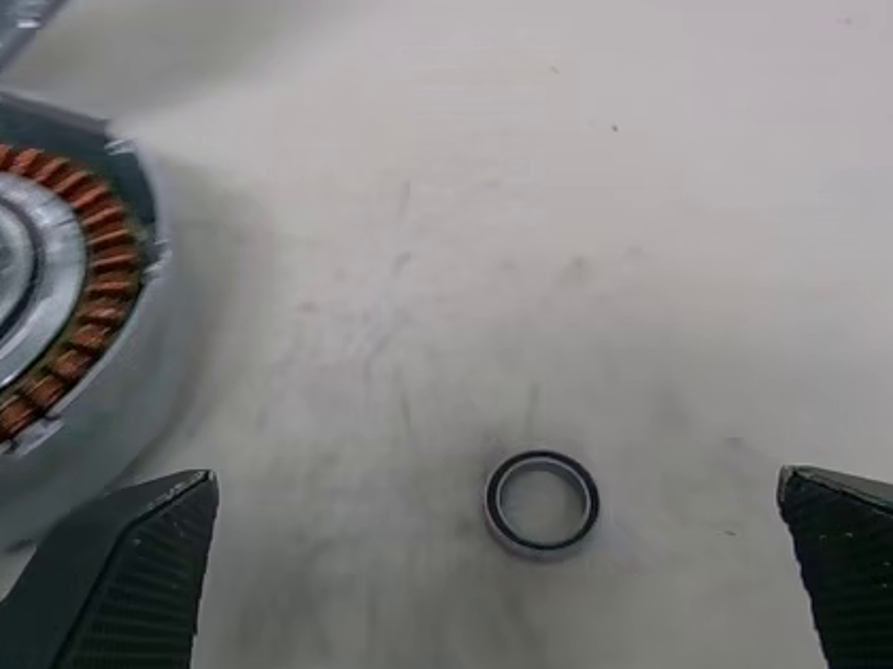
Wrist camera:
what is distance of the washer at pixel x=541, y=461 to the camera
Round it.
6 in

